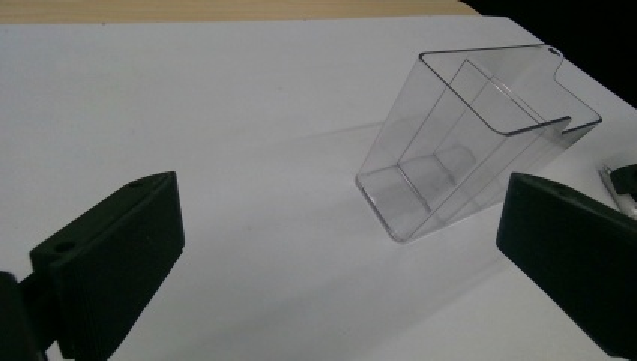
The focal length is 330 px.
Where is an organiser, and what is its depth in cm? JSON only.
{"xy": [498, 98], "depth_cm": 20.9}
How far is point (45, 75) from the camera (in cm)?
22.7
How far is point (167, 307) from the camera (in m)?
0.16
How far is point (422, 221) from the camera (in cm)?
19.5
